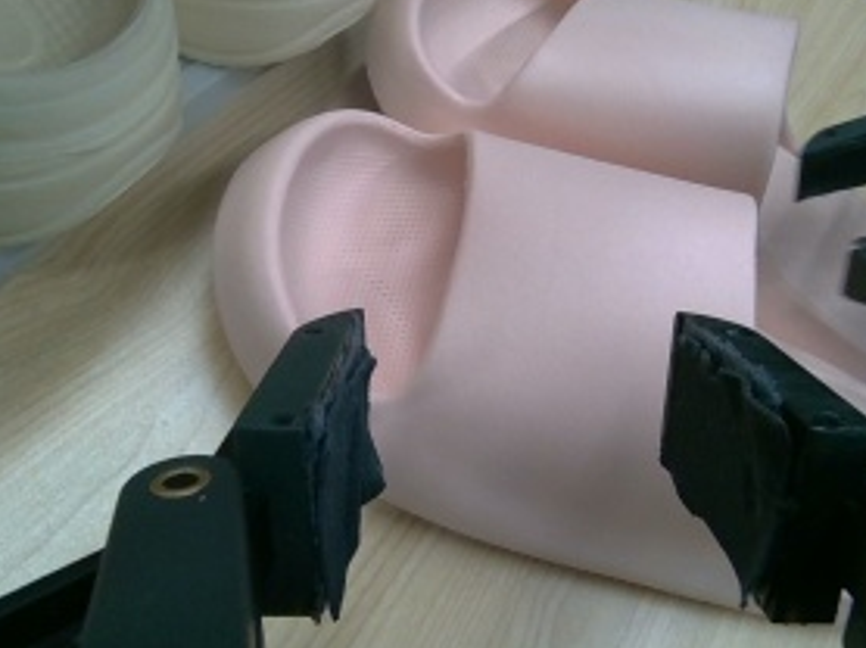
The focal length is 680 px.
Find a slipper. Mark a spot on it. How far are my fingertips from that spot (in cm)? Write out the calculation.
Where the fingertips would meet: pixel (512, 367), depth ≈ 11.2 cm
Slipper: pixel (521, 253), depth ≈ 16.4 cm
Forward = object depth - fingertip depth = 16.4 - 11.2 = 5.2 cm
Right of the fingertips ≈ 0.7 cm
Down from the fingertips ≈ -2.7 cm
Straight-line distance = √(forward² + right² + down²) = √(5.2² + 0.7² + (-2.7)²) = 5.9 cm
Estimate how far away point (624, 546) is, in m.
0.18
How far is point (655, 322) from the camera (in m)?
0.16
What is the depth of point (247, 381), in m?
0.19
